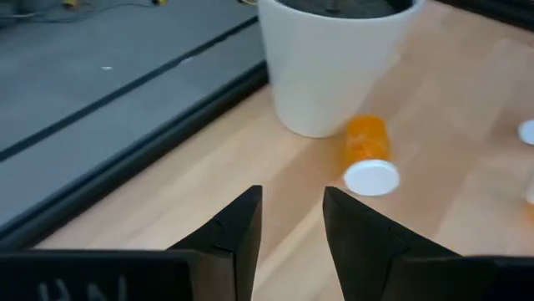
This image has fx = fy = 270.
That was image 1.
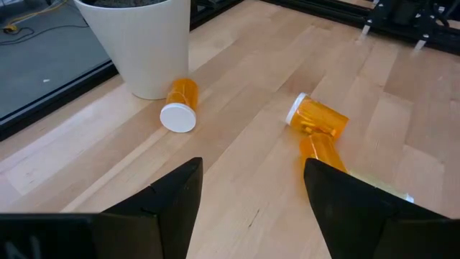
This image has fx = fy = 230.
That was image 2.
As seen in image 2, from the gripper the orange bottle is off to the right.
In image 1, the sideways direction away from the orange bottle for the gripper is left.
